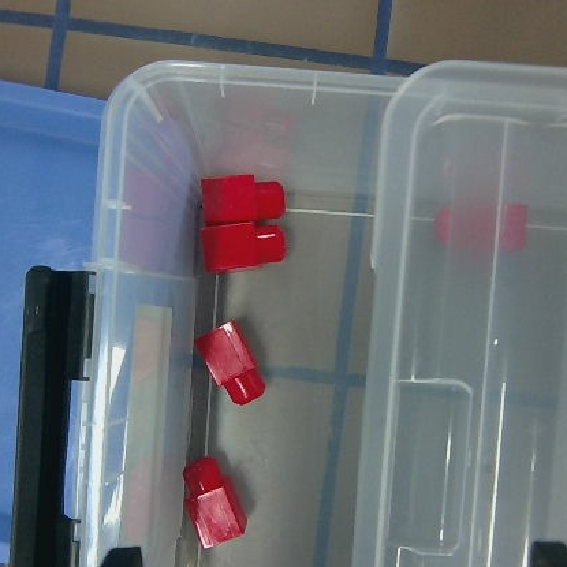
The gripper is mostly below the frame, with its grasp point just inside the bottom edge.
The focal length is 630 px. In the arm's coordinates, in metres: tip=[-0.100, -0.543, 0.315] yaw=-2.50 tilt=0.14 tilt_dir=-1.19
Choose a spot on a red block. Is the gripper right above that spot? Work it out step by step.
Red block: pixel (215, 508)
Going straight down, the gripper lands at: (289, 418)
Gap right in the image ~ -0.053 m
Gap up in the image ~ -0.058 m
Image right, in the arm's axes = (cos(yaw), sin(yaw)) = (cos(-2.50), sin(-2.50)) = (-0.801, -0.598)
Image up, in the arm's axes = (-sin(yaw), cos(yaw)) = (0.598, -0.801)
Move = gap right * image right + gap up * image up = -0.053 * (-0.801, -0.598) + (-0.058) * (0.598, -0.801) = (0.008, 0.078) m
Target = tip + move = (-0.100, -0.543) + (0.008, 0.078) = (-0.092, -0.465) m
Length of the move = sqrt(0.008**2 + 0.078**2) = 0.078 m
Lined up (within 0.02 m)? 0.078 >= 0.02, so no
